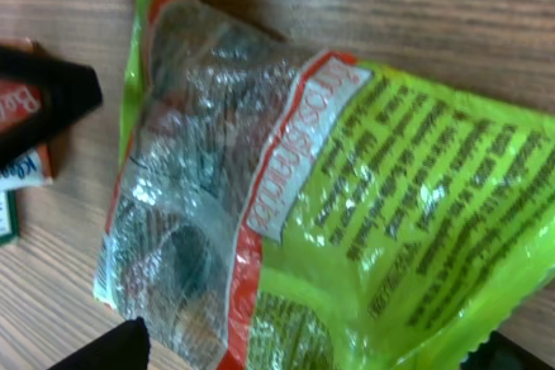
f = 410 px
> Test item: indicate whether the green packet seen at (355,204) is located left or right of the gripper.
Right
> Tell me the distance from the viewpoint to the green packet seen at (355,204). Roughly is fine.
9 centimeters
> Please report the up or down distance, in the wrist camera image, between the gripper's pointing line and the green packet seen at (355,204). Roughly is fine.
Up 3 centimeters
